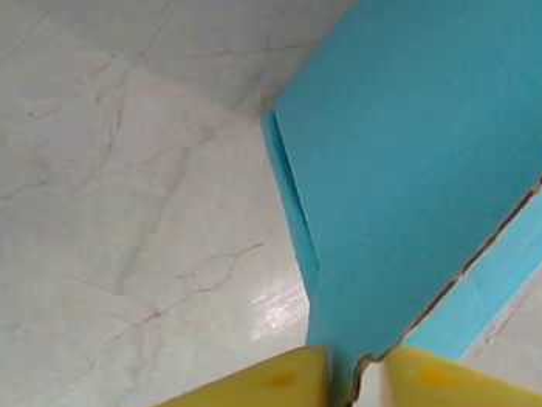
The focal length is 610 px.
Point (463, 249) — depth, in inches? Digits only.
3.4

which of point (500, 194) and point (13, 81) does the camera see from farther away
point (13, 81)

Give the 3D distance separating point (84, 254) and point (463, 249). Use inches. Digits only.
7.5

